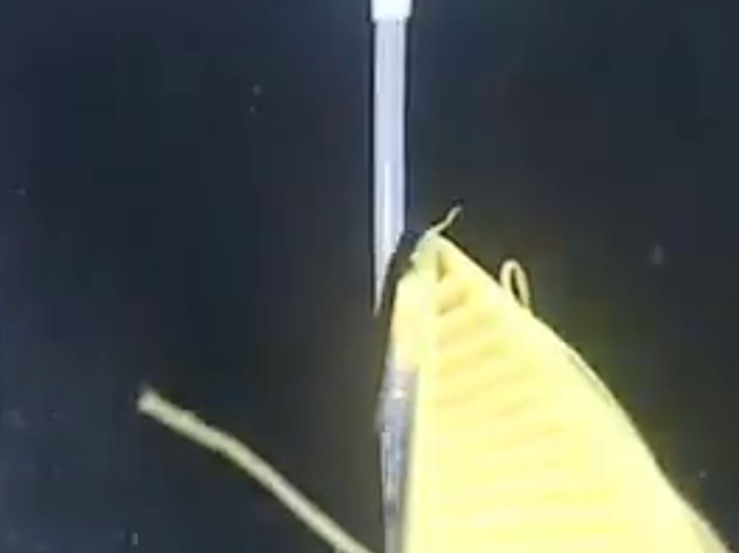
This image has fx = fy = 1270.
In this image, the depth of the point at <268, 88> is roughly 165 millimetres.
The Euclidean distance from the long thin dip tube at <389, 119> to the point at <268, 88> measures 16 millimetres.
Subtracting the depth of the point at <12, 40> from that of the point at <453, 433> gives -48 millimetres.
